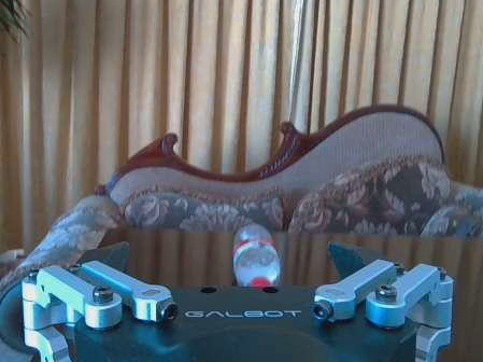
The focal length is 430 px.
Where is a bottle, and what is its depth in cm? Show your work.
Pixel: (255, 256)
Edges: (233, 255), (278, 255)
Apparent span = 278 - 233 = 45 px
Real span ≈ 6.2 cm
Depth = focal length × real span / apparent span = 430 × 6.2 / 45 = 59.2 cm
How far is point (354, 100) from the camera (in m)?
2.639
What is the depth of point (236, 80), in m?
2.532
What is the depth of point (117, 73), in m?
2.504
